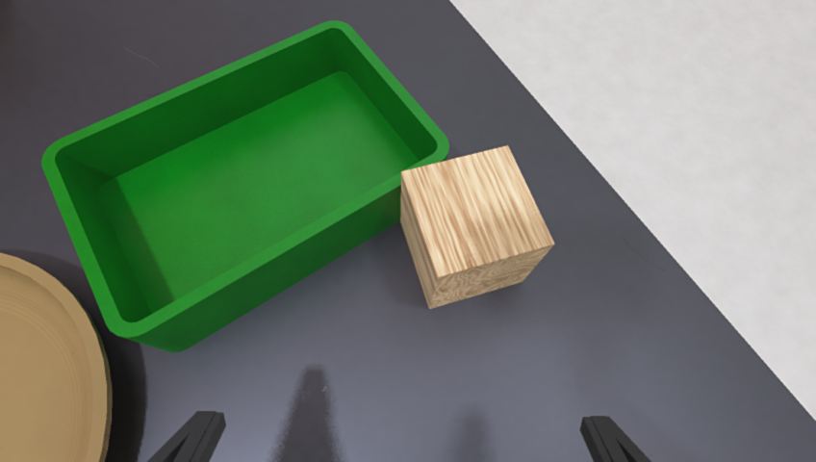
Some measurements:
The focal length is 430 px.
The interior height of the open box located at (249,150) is 2.8cm.
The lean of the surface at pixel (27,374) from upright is 90°.
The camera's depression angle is 66°.
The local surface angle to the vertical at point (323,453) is 90°.
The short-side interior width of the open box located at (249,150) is 8.5cm.
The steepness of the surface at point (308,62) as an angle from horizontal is 90°.
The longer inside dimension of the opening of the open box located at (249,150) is 13.3cm.
